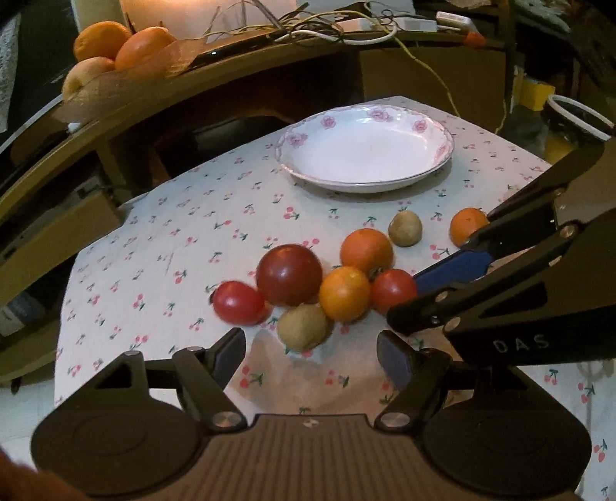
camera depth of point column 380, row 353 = 0.136m
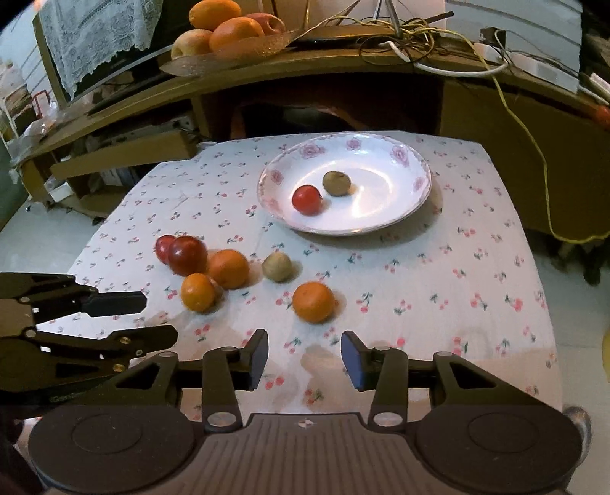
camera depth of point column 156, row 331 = 0.168m
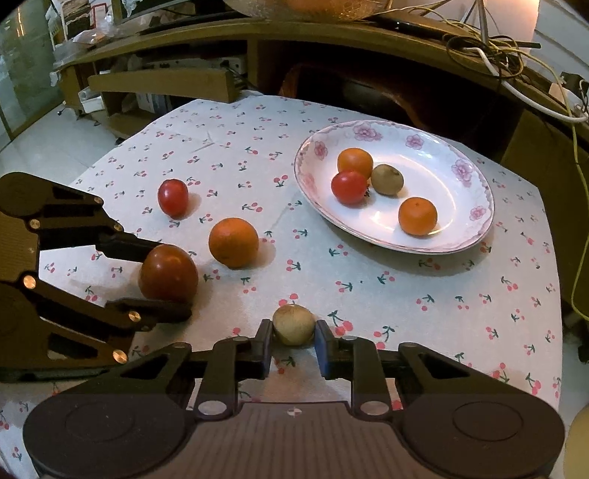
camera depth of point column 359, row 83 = 0.383m
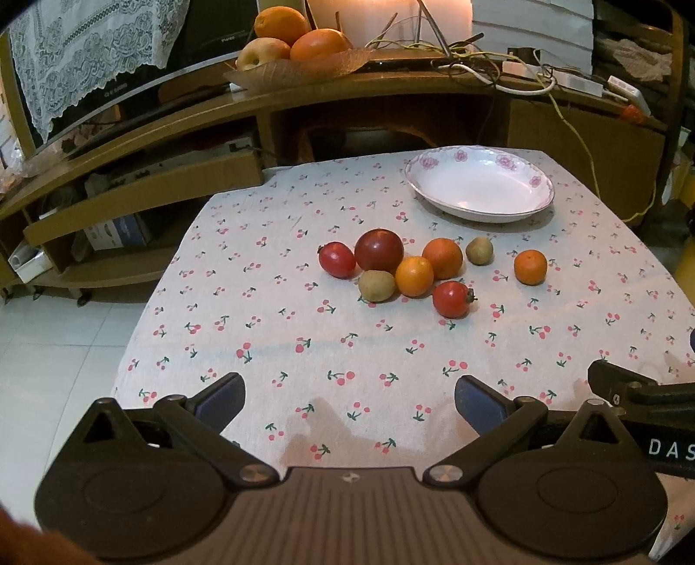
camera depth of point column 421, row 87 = 0.396m
